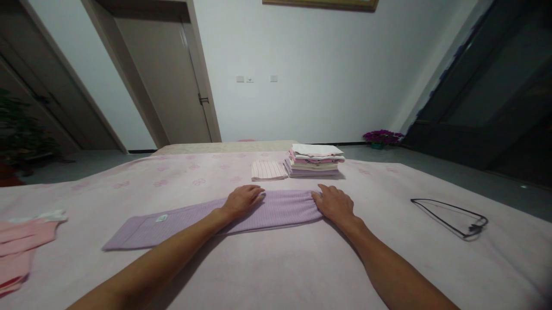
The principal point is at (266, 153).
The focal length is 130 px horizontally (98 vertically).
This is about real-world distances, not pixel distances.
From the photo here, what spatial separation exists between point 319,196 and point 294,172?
0.175 m

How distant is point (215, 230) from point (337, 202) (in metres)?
0.318

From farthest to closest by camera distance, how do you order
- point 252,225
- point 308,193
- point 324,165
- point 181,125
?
point 181,125
point 324,165
point 308,193
point 252,225

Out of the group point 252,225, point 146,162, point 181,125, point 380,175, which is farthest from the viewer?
point 181,125

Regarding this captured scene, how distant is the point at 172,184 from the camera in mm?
545

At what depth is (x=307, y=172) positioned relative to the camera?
0.563m

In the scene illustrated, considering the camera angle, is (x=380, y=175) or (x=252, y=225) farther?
(x=380, y=175)

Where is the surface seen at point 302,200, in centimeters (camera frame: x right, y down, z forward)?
(11.3, 19.9, 42.6)

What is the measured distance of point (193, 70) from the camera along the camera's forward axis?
5.240 feet

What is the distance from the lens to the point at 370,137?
219.0 centimetres

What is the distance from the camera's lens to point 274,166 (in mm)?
634

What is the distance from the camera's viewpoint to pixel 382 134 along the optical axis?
2.144 metres

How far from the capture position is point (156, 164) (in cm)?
71.1

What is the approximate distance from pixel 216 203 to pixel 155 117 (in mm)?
2124

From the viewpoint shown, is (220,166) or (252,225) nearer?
(252,225)

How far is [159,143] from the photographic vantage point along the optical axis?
6.589ft

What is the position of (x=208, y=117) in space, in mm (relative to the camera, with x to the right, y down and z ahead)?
(-822, -666, 1906)

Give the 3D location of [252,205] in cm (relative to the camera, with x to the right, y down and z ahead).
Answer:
(-4.2, 19.9, 38.1)

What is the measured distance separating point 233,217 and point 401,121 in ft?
9.273

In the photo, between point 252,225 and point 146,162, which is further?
point 146,162

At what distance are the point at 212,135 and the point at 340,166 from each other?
6.404 feet

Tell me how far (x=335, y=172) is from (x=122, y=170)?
1015 millimetres

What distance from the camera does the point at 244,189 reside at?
1.330ft
